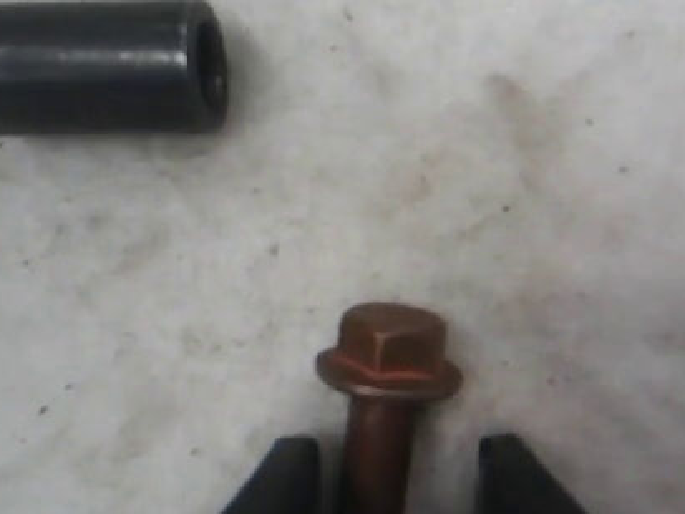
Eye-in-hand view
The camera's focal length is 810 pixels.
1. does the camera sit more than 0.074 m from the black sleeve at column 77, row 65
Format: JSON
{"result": true}
